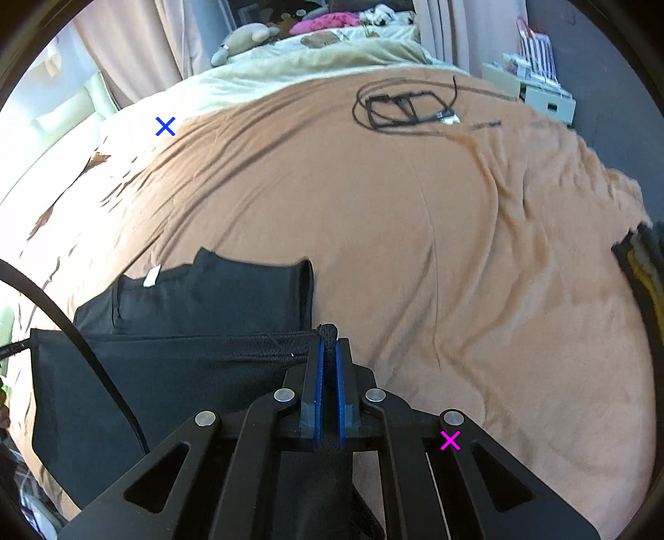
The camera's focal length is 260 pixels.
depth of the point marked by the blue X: 0.607 m.
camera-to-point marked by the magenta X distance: 0.058 m.
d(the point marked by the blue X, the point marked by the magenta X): 0.961 m.
